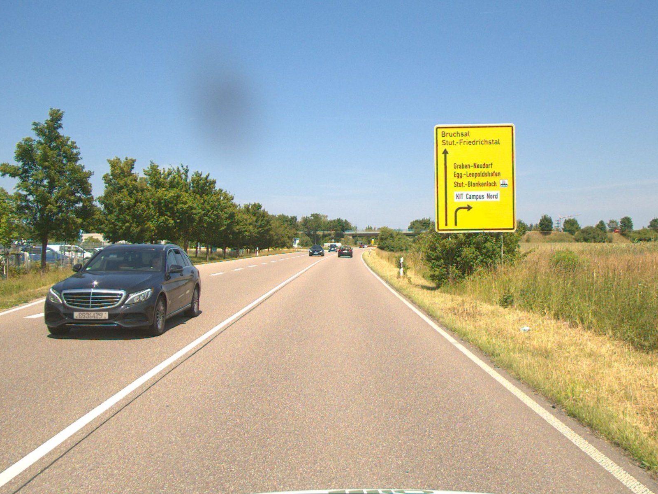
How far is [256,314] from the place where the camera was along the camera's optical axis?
14.3 m

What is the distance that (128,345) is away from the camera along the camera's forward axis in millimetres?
9984

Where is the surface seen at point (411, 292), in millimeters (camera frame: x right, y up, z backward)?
(2507, -1324, -20195)

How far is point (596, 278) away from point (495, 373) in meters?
5.76

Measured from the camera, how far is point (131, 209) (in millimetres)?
46859

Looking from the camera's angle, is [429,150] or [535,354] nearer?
[535,354]

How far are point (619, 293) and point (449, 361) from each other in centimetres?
437

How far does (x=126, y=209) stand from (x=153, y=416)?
40.1 metres

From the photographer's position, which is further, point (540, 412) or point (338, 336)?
point (338, 336)

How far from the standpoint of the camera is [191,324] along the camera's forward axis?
12572mm

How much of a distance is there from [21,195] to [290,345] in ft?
92.2

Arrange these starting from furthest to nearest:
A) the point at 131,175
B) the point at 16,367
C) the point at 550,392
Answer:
the point at 131,175
the point at 16,367
the point at 550,392

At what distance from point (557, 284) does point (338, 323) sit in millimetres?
5126

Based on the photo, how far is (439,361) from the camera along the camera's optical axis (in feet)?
28.6

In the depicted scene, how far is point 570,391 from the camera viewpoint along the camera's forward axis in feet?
21.7

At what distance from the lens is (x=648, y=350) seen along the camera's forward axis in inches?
357

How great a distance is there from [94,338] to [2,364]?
7.17 ft

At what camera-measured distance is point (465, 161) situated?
2272 cm

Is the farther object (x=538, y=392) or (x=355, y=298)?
(x=355, y=298)

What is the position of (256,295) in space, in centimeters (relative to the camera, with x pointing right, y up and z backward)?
(-211, -136, -1950)

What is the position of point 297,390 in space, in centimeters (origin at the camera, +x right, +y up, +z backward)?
(-33, -143, -695)

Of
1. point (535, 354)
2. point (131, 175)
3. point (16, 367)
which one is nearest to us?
point (16, 367)

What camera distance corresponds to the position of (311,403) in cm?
642
